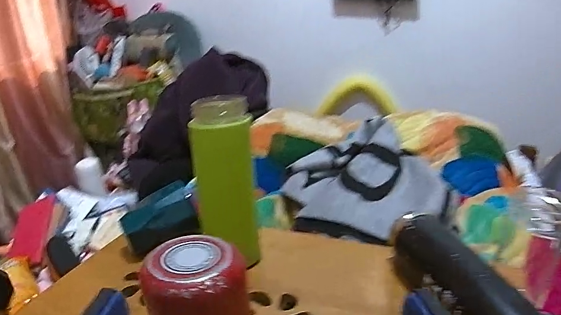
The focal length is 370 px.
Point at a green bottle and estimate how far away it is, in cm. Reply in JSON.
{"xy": [218, 127], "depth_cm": 33.4}
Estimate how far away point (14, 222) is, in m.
1.57
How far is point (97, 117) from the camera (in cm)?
185.7
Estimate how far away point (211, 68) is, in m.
1.08
